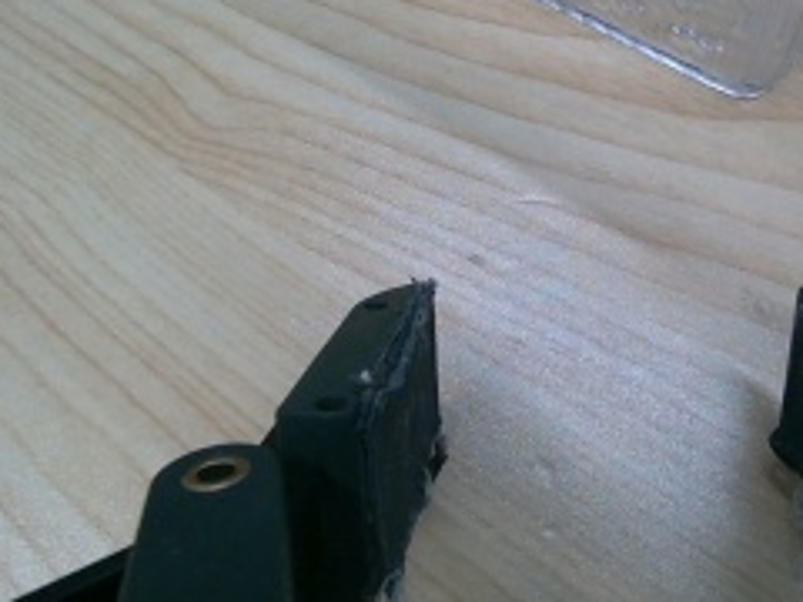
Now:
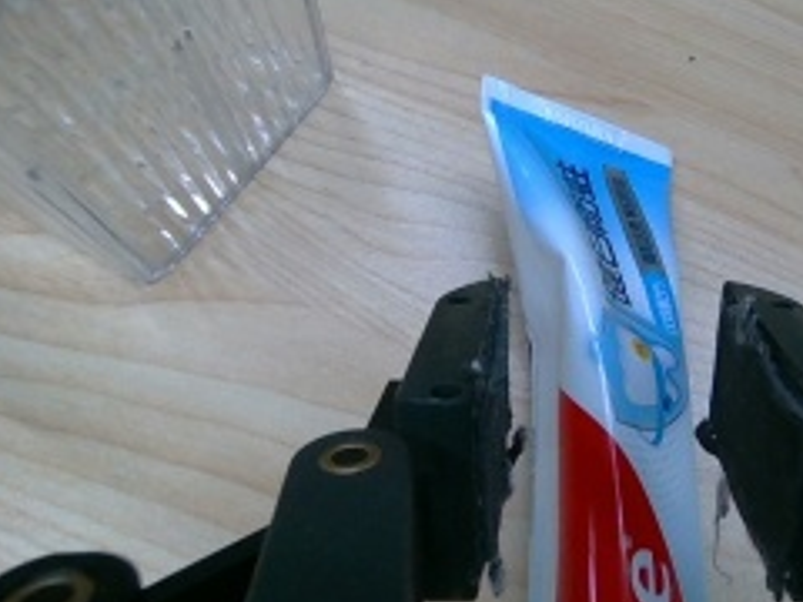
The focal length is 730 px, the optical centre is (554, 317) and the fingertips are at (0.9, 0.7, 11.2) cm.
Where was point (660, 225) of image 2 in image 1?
out of view
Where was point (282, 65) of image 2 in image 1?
out of view
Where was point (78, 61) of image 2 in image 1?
out of view
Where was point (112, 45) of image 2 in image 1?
out of view
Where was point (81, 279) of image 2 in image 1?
[662, 88]
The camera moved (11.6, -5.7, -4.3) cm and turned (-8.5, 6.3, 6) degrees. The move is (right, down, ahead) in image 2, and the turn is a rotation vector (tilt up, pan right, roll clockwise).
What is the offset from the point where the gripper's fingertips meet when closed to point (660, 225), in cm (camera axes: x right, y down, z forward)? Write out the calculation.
Same point in image 1: out of view, so can't triangulate
Depth ~ 17.8 cm
Right of the camera = (x - centre x) * depth / focal length = (660 - 554) * 17.8 / 730 = 2.6 cm
Down from the camera = (y - centre y) * depth / focal length = (225 - 317) * 17.8 / 730 = -2.2 cm
Offset = (right, down, depth) - fingertips = (2.6, -2.2, 17.8) - (0.9, 0.7, 11.2) = (1.7, -2.9, 6.6) cm
If I closed now, would that point be between the fingertips? no
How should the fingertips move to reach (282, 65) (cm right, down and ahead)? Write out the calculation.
Same point in image 1: out of view, so can't triangulate
Depth ~ 17.7 cm
Right of the camera = (x - centre x) * depth / focal length = (282 - 554) * 17.7 / 730 = -6.6 cm
Down from the camera = (y - centre y) * depth / focal length = (65 - 317) * 17.7 / 730 = -6.1 cm
Offset = (right, down, depth) - fingertips = (-6.6, -6.1, 17.7) - (0.9, 0.7, 11.2) = (-7.5, -6.8, 6.5) cm
If I closed now, would that point be between the fingertips? no
